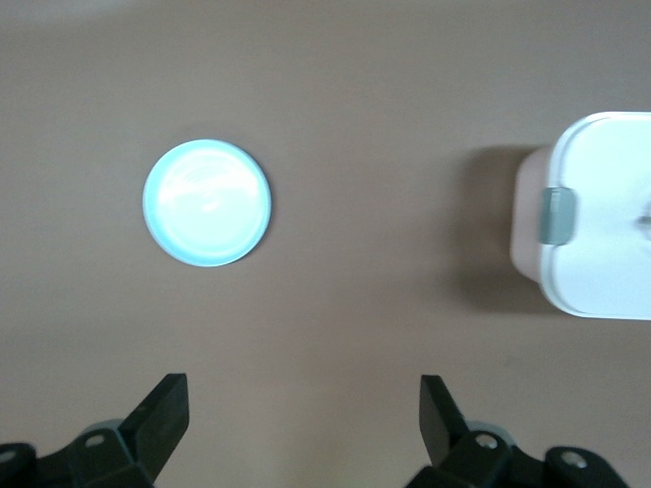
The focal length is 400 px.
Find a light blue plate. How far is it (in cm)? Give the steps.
Location: (206, 195)
Endpoints: (142, 202), (271, 202)
Size in pixels = 271 − 142 = 129 px
Physical size ≈ 19.1 cm
Depth = focal length × physical size / size in pixels = 400 × 19.1 / 129 = 59.2 cm
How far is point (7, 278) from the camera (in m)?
0.620
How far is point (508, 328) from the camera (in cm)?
62.5
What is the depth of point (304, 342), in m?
0.629
